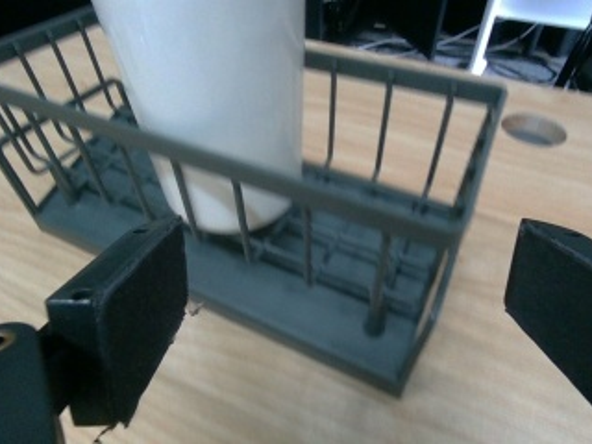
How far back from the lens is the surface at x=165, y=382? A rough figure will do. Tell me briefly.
Roughly 18cm from the viewpoint.
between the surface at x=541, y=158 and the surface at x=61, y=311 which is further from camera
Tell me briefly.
The surface at x=541, y=158, it's more distant.
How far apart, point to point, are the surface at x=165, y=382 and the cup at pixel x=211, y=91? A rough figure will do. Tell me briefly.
Around 13cm.
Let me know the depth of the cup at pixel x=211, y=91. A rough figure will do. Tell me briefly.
It's about 13cm away.
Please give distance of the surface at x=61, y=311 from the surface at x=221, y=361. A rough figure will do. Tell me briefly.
Roughly 14cm.
